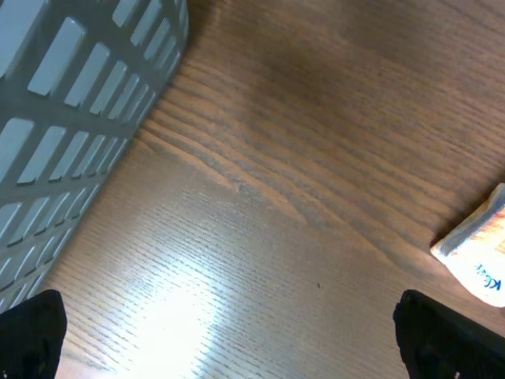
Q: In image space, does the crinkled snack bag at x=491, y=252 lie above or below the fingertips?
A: above
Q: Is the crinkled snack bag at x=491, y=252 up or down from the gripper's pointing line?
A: down
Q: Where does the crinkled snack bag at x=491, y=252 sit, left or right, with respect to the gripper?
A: right
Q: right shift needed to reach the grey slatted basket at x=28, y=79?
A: no
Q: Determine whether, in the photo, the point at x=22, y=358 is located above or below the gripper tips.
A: below
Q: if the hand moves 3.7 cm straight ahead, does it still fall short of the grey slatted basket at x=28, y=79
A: yes
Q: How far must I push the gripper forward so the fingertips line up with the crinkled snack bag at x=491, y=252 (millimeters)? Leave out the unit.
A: 119
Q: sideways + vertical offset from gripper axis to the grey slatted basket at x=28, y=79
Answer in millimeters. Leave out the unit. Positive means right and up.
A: -67, 55
